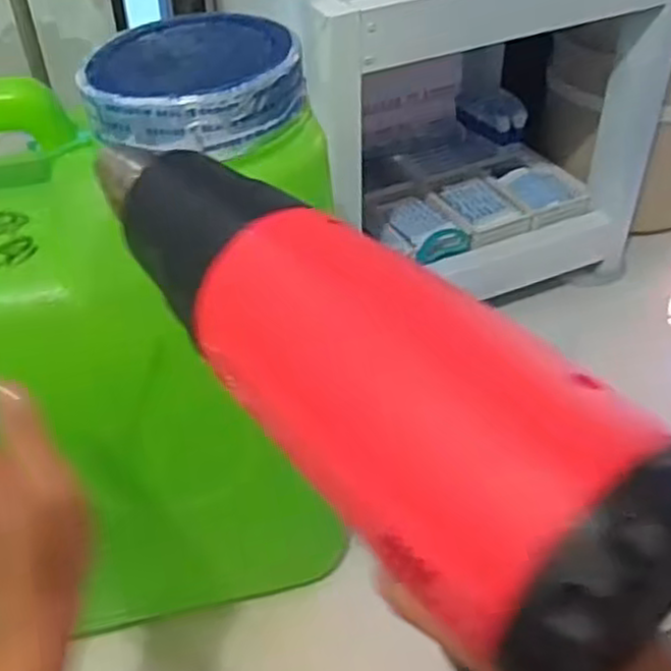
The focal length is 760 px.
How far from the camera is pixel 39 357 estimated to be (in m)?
0.384

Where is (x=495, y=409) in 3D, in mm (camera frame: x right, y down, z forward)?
(39, 18, 193)

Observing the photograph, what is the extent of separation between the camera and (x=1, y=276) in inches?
14.83

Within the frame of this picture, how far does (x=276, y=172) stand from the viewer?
36.9 cm

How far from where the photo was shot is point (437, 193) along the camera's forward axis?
34.21 inches

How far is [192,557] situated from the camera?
0.552 meters

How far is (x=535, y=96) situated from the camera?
958 millimetres

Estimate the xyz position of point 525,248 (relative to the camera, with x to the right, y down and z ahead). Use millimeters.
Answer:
(201, -95, 827)

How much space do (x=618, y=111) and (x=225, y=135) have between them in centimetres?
54.3

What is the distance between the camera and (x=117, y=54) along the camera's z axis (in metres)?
0.403

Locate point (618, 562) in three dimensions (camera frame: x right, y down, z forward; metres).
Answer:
(0.056, 0.045, 0.159)

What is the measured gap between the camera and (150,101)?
34.9cm

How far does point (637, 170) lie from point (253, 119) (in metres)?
0.567

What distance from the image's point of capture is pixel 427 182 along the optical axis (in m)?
0.888
